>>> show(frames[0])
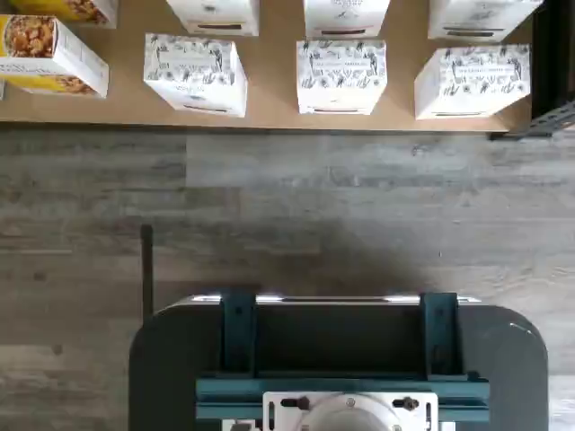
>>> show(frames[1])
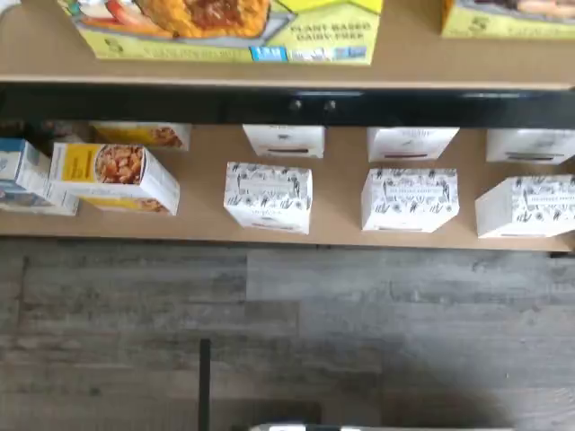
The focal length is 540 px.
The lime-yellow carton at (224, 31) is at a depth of 26.9 centimeters.
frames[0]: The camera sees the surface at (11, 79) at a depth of 83.0 centimeters.
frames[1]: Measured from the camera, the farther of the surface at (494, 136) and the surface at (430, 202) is the surface at (494, 136).
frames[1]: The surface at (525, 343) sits 95.7 centimeters from the camera.
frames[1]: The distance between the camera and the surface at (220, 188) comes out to 96.2 centimeters.
